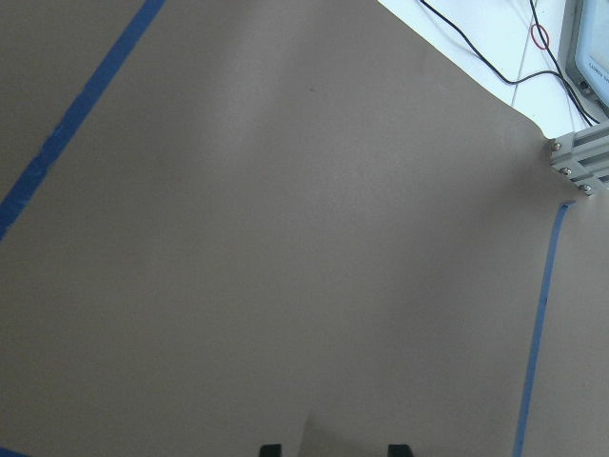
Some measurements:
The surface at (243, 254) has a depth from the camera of 0.28 m.
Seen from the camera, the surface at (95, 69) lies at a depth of 0.26 m.
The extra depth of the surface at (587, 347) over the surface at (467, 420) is 0.08 m.
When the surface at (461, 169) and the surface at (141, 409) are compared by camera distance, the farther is the surface at (461, 169).
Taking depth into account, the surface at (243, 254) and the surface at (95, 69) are 0.14 m apart.
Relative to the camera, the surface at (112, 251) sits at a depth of 0.25 m.
